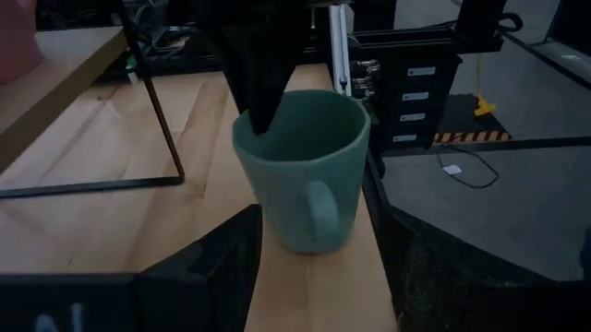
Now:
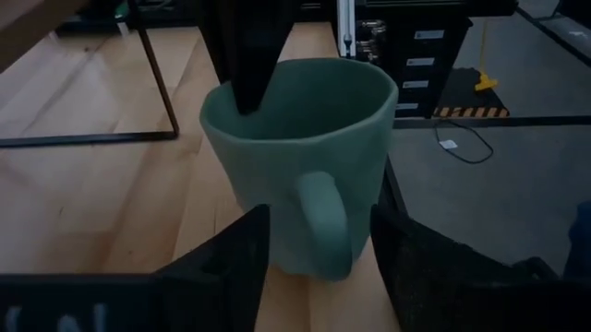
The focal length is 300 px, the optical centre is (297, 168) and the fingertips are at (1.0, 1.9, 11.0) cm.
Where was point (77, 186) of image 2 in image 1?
[87, 233]
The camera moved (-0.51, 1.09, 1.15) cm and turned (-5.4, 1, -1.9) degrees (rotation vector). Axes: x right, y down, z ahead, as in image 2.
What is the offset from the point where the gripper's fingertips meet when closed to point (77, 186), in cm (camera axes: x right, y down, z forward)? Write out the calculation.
In image 1: (87, 233)
Lens distortion: small
With the camera's turn undone = (87, 233) rotated by (5.4, -1, 1.9) degrees = (81, 198)
Shift in y = 198 - 186 = 12 px
Pixels from centre = 198 - 168 = 30 px
Depth = (focal length · move down - pixels from centre · move ahead) / shift = (300 · 1.09 - 30 · 1.15) / 12 = (327 - 34.5) / 12 = 292.5 / 12 = 24.4 cm
Right of the camera ≈ -18.2 cm
Down from the camera ≈ 1.5 cm
Offset = (right, down, depth) - fingertips = (-18.2, 1.5, 24.4) - (1.0, 1.9, 11.0) = (-19.2, -0.4, 13.4) cm
Between the fingers? no
